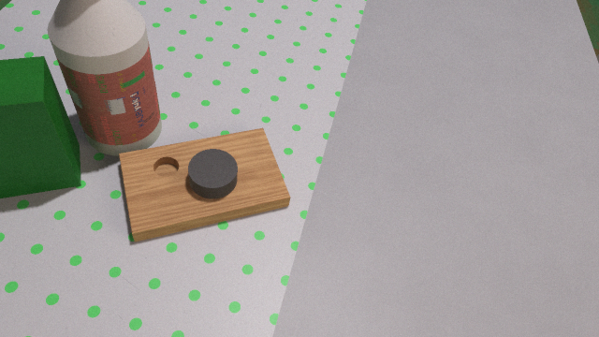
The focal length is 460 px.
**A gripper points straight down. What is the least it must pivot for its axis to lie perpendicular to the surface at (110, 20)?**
57 degrees.

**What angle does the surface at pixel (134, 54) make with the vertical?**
0 degrees.

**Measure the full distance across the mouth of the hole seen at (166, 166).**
2.1 centimeters.

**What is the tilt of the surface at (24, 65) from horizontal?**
0 degrees.

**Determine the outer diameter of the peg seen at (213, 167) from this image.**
4.0 centimeters.

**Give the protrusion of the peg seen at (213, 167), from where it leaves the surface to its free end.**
1.6 centimeters.

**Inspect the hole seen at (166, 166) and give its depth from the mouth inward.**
0.9 centimeters.

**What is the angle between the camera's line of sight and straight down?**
37 degrees.

